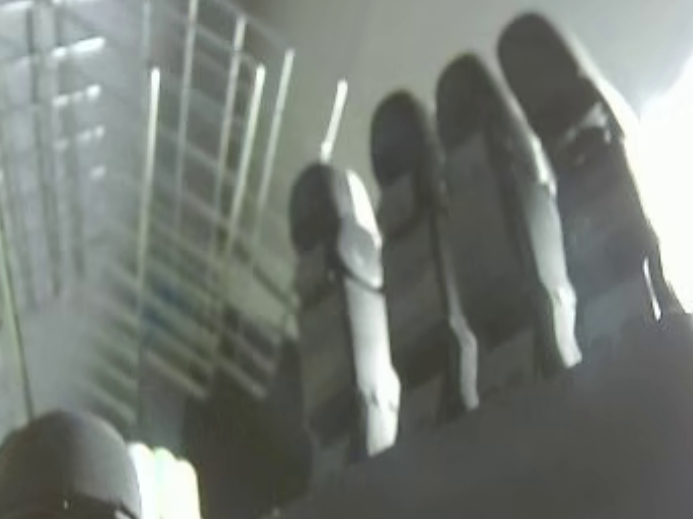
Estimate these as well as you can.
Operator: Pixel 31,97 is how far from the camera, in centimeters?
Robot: 35.2 cm
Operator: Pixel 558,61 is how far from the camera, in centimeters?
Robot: 10.3 cm
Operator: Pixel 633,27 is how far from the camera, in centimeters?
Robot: 35.9 cm
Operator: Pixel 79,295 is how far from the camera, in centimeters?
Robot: 47.7 cm
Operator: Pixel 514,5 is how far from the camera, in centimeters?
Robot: 38.4 cm
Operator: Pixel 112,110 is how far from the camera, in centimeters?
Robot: 40.0 cm
